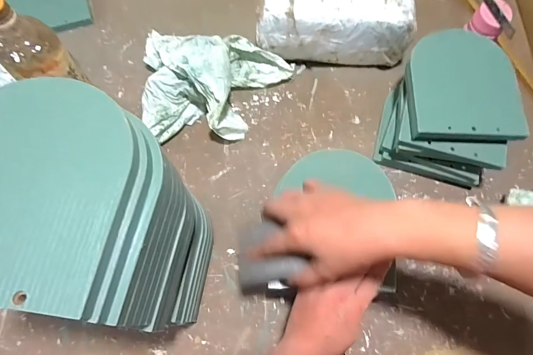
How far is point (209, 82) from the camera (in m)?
0.433
